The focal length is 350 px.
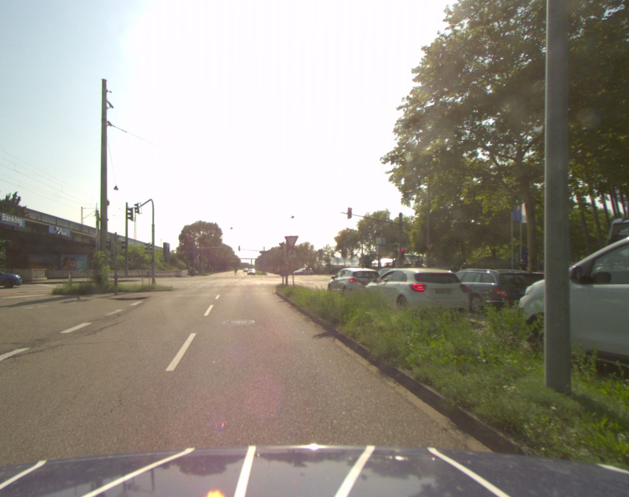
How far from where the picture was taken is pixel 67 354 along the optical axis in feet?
19.9

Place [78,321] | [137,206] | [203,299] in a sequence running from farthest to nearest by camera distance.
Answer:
[137,206]
[203,299]
[78,321]

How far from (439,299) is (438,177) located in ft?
48.5

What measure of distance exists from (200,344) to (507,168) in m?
19.7

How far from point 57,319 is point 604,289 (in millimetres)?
13239

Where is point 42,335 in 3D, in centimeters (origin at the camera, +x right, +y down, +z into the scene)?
(-702, 222, 777)

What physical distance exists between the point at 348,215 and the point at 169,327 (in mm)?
19978

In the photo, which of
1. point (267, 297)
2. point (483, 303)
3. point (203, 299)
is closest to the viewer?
point (483, 303)

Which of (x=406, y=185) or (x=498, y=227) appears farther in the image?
(x=498, y=227)

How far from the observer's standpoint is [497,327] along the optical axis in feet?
18.1

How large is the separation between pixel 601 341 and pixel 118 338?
8.67m

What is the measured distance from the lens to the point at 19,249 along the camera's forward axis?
40.6 m

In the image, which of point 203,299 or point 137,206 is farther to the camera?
point 137,206

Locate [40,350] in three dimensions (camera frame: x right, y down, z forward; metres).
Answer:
(-5.79, 2.15, 6.35)

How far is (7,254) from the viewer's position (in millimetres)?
39596

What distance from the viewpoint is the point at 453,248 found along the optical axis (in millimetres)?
51550

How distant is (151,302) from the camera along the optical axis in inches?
595

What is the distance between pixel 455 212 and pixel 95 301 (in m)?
45.3

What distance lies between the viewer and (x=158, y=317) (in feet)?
35.5

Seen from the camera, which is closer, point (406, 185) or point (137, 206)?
point (406, 185)

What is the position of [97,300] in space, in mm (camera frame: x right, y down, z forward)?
(-11053, 2607, 15965)

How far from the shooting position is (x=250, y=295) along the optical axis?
63.4ft

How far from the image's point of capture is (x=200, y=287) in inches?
1007
